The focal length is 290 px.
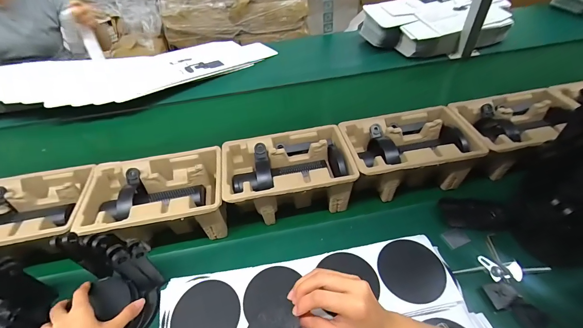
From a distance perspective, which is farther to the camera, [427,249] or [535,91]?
[535,91]

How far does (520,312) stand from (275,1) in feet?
6.144

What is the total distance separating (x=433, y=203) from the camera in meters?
0.496

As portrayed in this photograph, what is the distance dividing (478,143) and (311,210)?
315 mm

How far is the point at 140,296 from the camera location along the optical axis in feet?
1.409

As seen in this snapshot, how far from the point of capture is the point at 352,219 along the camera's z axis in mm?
514

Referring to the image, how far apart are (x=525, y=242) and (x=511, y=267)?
0.280 ft

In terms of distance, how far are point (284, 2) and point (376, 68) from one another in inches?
39.91

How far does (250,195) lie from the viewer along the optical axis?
17.90 inches

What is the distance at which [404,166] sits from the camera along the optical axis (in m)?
0.472

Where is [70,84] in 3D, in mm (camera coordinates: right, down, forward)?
(-650, -233, 843)

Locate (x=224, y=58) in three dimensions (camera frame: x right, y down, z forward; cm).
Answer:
(-23.3, -36.5, 99.2)

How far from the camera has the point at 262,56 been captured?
1.006 m

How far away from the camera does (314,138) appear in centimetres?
55.4

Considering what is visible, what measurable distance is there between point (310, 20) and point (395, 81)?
1118 mm

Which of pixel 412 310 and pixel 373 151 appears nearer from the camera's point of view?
pixel 412 310

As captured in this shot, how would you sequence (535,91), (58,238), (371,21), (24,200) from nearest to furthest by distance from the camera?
(58,238) → (24,200) → (535,91) → (371,21)

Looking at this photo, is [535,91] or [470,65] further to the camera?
[470,65]

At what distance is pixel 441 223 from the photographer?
1.609ft

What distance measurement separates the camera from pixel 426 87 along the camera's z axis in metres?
1.109

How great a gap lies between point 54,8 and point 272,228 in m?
1.251

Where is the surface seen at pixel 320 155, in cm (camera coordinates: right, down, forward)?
(5.4, -1.6, 53.4)

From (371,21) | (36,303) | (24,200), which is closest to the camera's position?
(36,303)
